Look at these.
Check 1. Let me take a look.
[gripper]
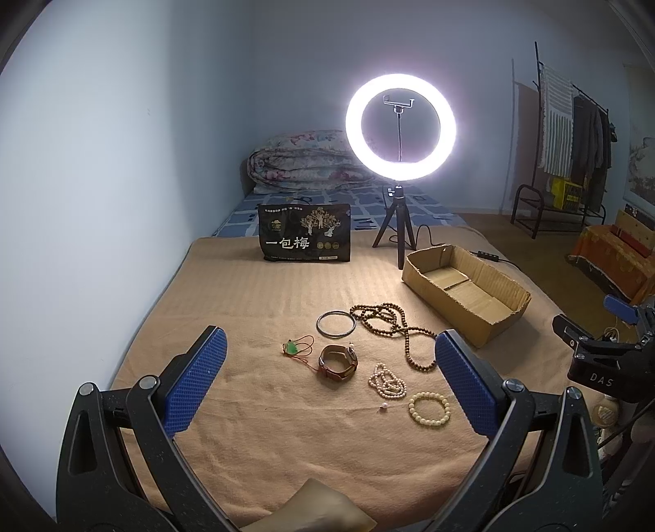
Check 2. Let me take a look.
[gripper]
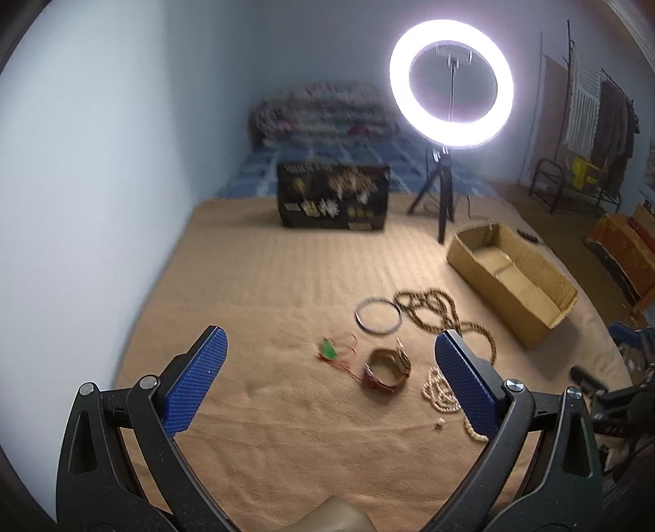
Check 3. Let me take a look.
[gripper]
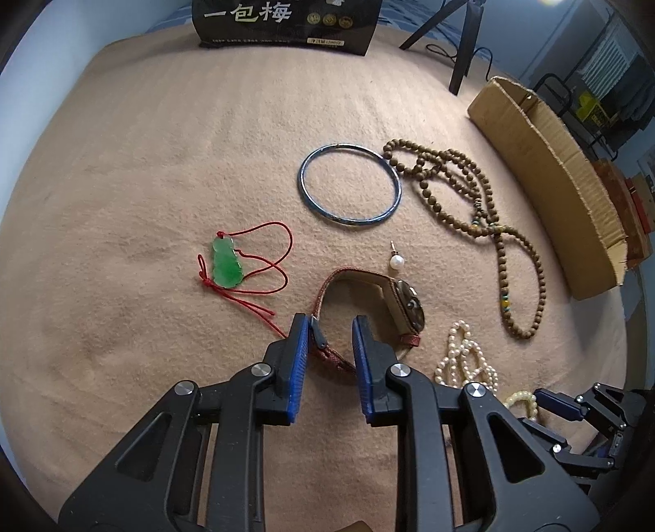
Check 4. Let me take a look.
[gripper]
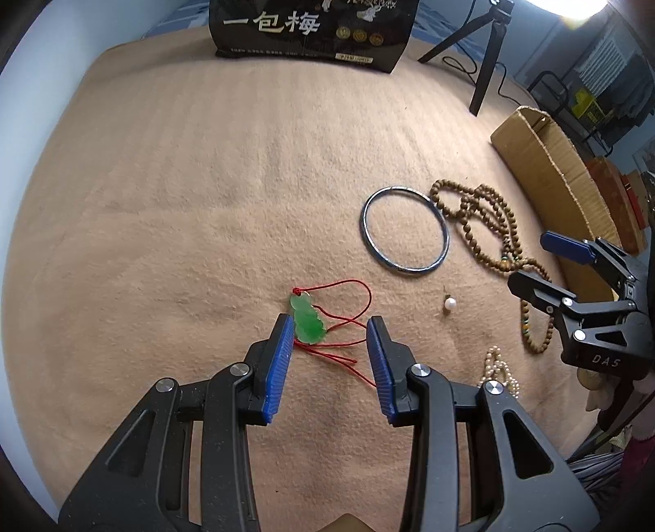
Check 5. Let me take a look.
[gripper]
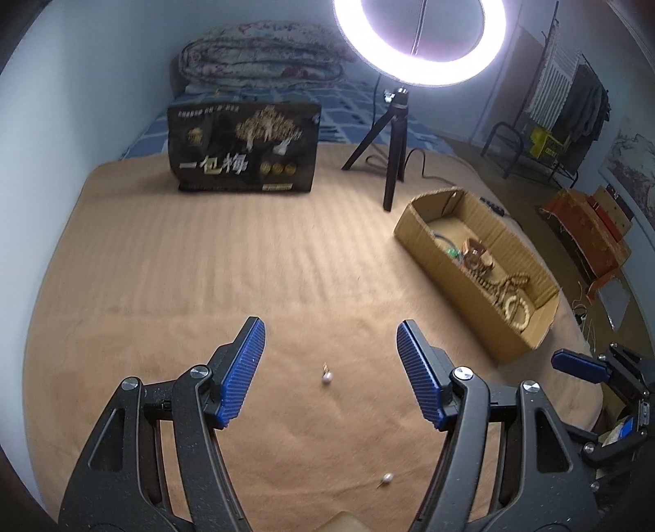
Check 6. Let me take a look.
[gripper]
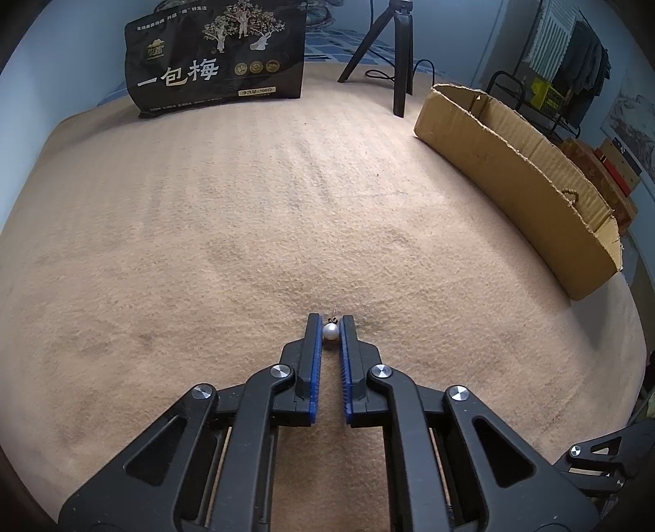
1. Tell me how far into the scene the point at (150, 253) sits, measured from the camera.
13.2 centimetres
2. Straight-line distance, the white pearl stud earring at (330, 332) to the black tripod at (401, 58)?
33.5 centimetres
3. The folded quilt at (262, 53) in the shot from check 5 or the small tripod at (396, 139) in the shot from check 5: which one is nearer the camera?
the small tripod
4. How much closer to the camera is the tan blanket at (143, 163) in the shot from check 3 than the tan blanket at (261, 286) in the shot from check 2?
27.0 centimetres
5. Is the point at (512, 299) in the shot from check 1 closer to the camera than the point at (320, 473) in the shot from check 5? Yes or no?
no
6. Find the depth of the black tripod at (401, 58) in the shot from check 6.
24.2 centimetres
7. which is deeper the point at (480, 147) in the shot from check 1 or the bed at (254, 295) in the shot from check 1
the point at (480, 147) in the shot from check 1
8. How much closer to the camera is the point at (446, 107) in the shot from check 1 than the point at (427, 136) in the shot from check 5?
29.5 centimetres
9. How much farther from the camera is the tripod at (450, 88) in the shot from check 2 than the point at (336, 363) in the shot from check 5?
12.4 centimetres
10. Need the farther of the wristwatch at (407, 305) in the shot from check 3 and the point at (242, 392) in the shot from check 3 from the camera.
the wristwatch at (407, 305) in the shot from check 3
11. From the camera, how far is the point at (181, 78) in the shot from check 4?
19.1 centimetres
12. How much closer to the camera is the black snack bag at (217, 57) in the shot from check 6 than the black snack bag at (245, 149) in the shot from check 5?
13.2 centimetres
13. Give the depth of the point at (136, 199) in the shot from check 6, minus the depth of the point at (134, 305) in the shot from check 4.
3.1 centimetres
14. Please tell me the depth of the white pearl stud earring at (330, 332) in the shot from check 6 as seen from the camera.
12.1 centimetres
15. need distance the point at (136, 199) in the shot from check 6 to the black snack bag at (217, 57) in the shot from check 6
19.8 centimetres
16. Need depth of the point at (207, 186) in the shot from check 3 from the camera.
14.5 centimetres
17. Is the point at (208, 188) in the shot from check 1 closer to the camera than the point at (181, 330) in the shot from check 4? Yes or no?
no
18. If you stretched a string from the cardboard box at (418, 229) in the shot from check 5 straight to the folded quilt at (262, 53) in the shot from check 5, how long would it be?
95.5 centimetres
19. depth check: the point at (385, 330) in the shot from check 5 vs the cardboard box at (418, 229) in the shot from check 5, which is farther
the cardboard box at (418, 229) in the shot from check 5
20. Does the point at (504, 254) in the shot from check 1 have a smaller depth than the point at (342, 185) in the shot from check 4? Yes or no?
no
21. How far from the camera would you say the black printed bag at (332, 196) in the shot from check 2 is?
51.1 centimetres
